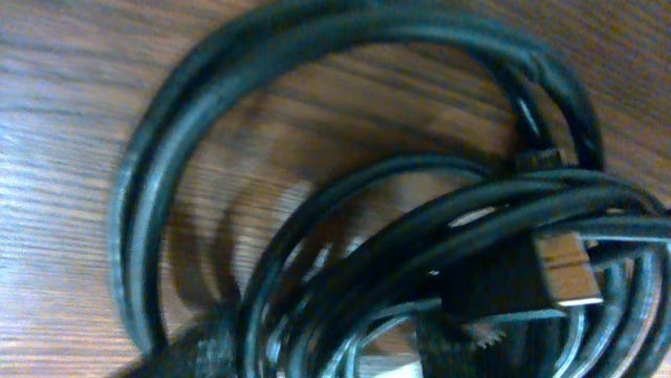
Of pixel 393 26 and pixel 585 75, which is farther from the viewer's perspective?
pixel 585 75

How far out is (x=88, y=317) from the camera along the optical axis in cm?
8.8

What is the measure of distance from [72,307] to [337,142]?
3.12 inches

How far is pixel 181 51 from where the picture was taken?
6.8cm

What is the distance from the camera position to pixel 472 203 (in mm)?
76

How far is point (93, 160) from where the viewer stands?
73 millimetres

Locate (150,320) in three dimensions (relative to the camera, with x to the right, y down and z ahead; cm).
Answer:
(-4.5, 3.2, 8.2)

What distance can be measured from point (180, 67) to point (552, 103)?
0.10 metres

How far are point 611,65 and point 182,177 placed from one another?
4.68 inches

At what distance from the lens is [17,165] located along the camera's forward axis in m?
0.07

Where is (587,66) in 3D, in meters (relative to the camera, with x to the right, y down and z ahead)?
(0.069, -0.034, 0.093)

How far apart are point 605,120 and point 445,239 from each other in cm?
7.2

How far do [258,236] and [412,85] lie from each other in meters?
0.06

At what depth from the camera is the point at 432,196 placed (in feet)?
0.32

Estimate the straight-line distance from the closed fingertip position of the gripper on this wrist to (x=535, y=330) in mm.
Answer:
58

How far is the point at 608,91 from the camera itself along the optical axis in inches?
3.88

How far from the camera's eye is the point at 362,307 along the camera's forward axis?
3.11 inches

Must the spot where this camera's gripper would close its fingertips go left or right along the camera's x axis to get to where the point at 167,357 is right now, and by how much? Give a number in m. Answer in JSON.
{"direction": "left", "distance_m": 0.029}

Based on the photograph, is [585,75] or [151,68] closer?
[151,68]

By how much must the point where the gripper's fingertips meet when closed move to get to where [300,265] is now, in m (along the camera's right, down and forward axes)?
(-0.009, -0.012, 0.001)

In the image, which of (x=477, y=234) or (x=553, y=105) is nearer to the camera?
(x=477, y=234)

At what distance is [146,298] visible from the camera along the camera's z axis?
0.261 ft

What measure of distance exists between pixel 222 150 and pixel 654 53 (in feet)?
0.40

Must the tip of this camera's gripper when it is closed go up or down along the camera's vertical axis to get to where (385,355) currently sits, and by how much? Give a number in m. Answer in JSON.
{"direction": "down", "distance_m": 0.027}

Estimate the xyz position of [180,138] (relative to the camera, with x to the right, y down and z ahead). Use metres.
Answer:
(-0.032, -0.011, 0.070)
